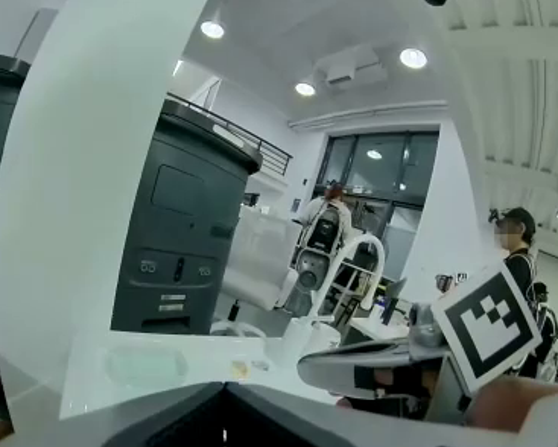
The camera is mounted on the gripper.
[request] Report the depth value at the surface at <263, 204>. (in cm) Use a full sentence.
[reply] Measured from the camera, the surface at <263, 204> is 741.5 cm away.
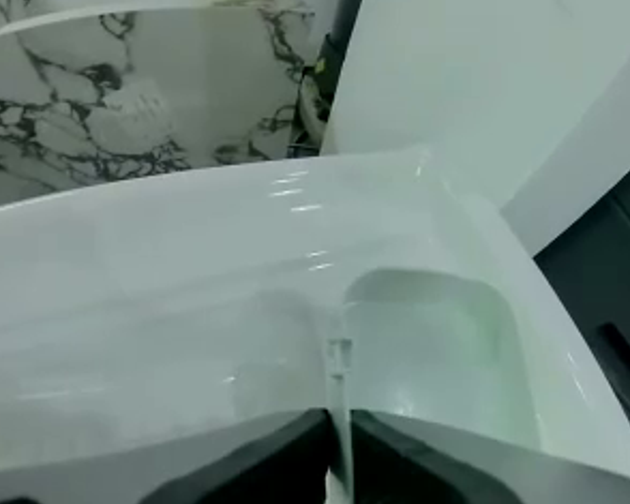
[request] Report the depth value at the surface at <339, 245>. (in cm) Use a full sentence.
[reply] Measured from the camera, the surface at <339, 245> is 15.9 cm away.
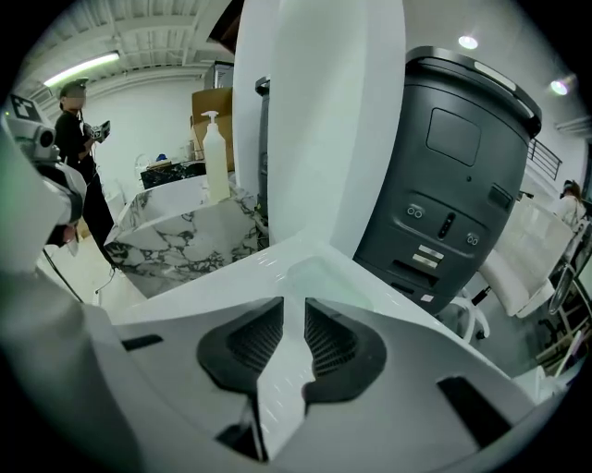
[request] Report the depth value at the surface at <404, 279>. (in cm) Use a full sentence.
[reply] Measured from the camera, the surface at <404, 279> is 45.2 cm away.
